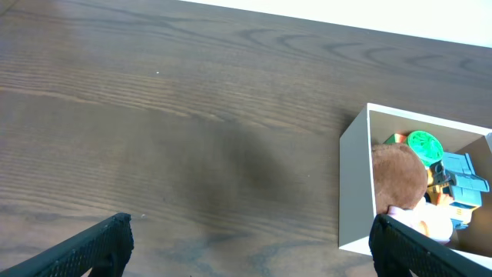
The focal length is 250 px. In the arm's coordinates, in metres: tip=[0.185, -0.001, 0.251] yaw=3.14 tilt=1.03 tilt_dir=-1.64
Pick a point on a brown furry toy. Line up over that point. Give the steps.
Brown furry toy: pixel (398, 168)
Spot straight below the gripper: (223, 276)
Offset right in the image ≈ 0.210 m
Offset up in the image ≈ 0.115 m
Image right, in the arm's axes = (cos(yaw), sin(yaw)) = (cos(3.14), sin(3.14)) = (-1.000, 0.002)
Image up, in the arm's axes = (-sin(yaw), cos(yaw)) = (-0.002, -1.000)
Move = offset right × image right + offset up × image up = 0.210 × (-1.000, 0.002) + 0.115 × (-0.002, -1.000) = (-0.210, -0.115) m
Goal = tip + move = (0.185, -0.001) + (-0.210, -0.115) = (-0.025, -0.116) m
Distance to move = √((-0.210)² + (-0.115)²) = 0.239 m
Lined up before moving (within 0.02 m)? 0.239 ≥ 0.02, so no
